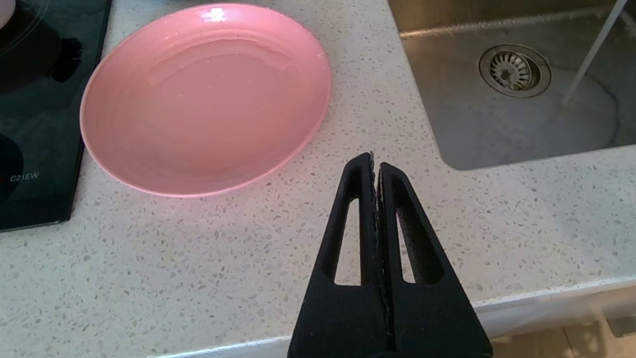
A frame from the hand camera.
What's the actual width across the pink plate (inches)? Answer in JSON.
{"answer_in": 8.0}
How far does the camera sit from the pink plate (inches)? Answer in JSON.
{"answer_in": 13.6}
